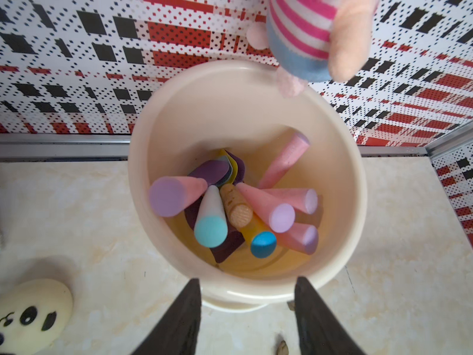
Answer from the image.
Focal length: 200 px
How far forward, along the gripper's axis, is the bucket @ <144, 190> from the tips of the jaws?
0.060 meters
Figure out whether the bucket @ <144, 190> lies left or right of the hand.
left
